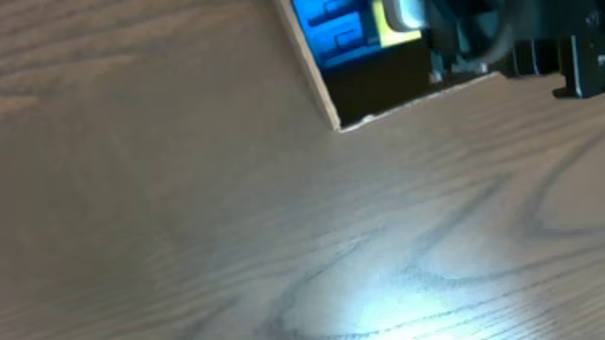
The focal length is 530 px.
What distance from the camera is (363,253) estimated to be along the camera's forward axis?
383 mm

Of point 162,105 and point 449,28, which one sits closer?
point 449,28

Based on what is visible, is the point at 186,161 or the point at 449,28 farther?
the point at 186,161

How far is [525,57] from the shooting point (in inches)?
8.44

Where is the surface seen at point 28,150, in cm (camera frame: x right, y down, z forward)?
(-18.7, -1.2, 38.2)

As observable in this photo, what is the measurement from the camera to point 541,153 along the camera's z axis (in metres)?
0.377

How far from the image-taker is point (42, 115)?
380 millimetres

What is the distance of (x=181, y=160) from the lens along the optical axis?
381 mm

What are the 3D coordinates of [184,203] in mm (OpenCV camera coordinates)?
(-83, 25, 383)

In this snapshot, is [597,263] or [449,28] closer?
[449,28]

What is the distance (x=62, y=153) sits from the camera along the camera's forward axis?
15.03 inches

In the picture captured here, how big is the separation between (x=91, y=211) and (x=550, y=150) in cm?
33.7

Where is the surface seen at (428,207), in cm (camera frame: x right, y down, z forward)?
(9.3, 2.7, 38.1)

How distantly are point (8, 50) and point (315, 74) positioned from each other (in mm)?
230

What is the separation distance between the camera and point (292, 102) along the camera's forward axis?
37.8 centimetres

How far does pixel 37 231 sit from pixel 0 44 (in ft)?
0.421

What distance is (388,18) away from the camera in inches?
7.41

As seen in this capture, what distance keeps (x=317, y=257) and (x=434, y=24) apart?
0.236 meters

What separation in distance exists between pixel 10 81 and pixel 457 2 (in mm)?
321

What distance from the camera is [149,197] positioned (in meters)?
0.383
